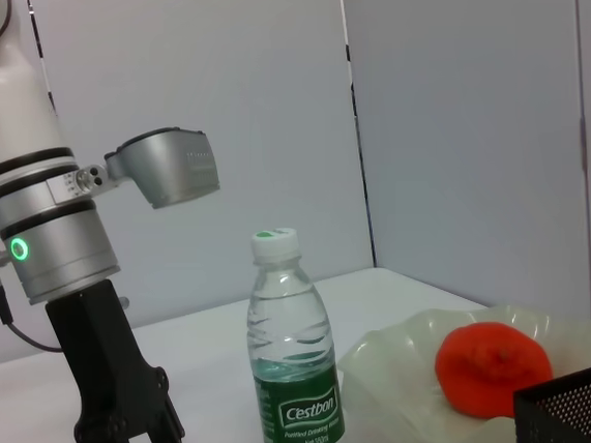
camera to the spot at (262, 111) distance pls
Answer: 87.8 cm
So how far is the spot at (527, 234) from the spot at (474, 111)?
Answer: 14.5 cm
In this picture, how far from the camera is the spot at (47, 276)?
Answer: 34.2 cm
How much distance separates the camera from the spot at (527, 234)?
Answer: 65.3 cm
camera to the spot at (366, 420) distance pls
Answer: 51.8 cm
